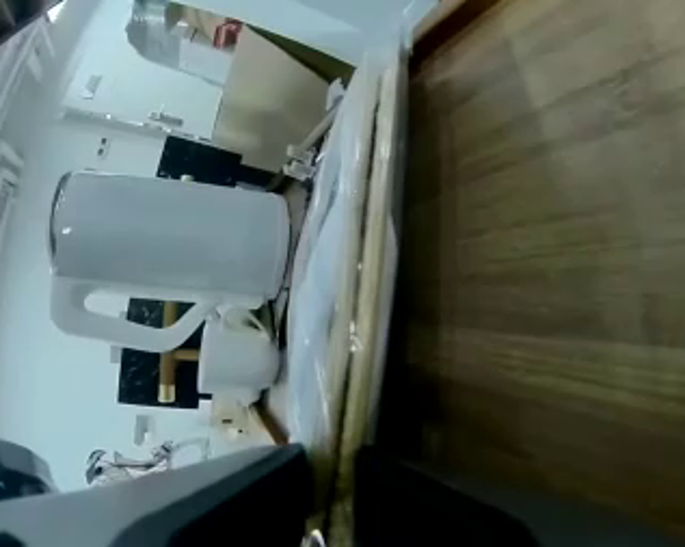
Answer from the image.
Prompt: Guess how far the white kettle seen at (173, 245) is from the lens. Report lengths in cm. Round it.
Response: 32 centimeters

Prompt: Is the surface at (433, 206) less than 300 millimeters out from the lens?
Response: Yes

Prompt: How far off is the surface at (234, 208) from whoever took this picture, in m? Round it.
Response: 0.36 meters

